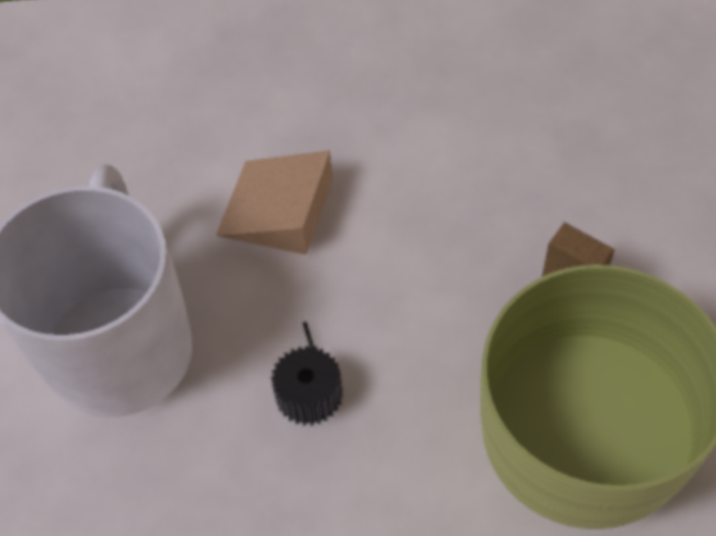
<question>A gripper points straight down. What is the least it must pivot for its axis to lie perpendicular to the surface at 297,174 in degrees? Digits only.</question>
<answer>26</answer>
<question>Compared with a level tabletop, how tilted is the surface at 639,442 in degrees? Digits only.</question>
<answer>0</answer>
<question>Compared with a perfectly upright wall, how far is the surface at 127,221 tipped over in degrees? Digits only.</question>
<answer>0</answer>
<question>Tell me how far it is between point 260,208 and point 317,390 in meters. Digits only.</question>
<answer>0.12</answer>
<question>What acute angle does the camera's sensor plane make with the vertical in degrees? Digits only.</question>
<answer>57</answer>
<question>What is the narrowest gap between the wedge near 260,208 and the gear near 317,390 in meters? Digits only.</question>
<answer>0.07</answer>
